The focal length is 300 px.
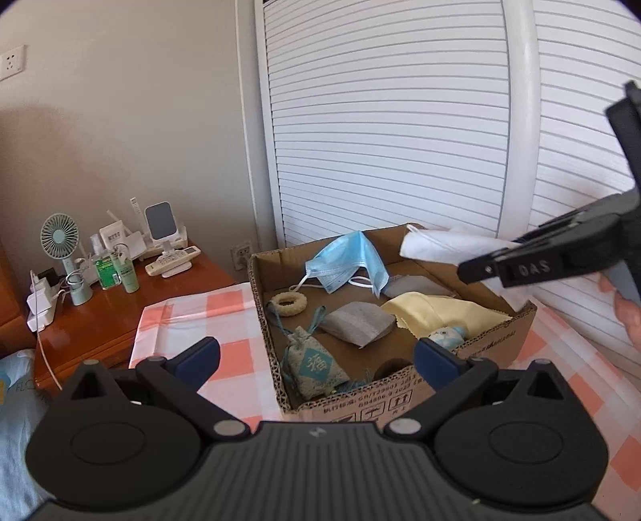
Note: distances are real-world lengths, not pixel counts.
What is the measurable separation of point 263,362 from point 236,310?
0.109m

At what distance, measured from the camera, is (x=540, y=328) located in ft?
0.998

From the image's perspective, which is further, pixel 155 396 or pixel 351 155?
pixel 351 155

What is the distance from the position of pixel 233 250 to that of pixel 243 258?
0.054 m

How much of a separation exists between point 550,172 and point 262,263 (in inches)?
17.63

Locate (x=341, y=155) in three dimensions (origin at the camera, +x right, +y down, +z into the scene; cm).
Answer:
(6.1, -28.2, 70.3)

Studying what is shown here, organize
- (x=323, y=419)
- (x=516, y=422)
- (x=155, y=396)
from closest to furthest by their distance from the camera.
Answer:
1. (x=516, y=422)
2. (x=155, y=396)
3. (x=323, y=419)

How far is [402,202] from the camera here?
62.4cm

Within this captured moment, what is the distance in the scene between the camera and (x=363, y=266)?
1.424 ft

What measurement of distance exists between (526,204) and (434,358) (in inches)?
16.15

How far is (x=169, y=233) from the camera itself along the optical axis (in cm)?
61.9

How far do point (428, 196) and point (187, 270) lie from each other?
546 mm

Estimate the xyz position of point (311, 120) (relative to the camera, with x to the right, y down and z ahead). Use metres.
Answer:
(-0.014, -0.399, 0.729)

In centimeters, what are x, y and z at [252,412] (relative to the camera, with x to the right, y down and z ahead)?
(-6.2, 13.9, 26.2)

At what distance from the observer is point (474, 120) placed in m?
0.420

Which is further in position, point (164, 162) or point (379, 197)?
point (164, 162)

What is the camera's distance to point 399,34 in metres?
0.436

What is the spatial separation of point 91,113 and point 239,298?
69.5 centimetres

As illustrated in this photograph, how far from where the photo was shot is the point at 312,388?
9.79 inches

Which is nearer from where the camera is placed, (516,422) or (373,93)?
(516,422)

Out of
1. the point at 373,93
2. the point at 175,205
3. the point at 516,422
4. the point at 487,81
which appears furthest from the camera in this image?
the point at 175,205

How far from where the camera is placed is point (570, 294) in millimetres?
357

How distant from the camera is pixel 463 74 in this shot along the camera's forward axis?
39.0cm
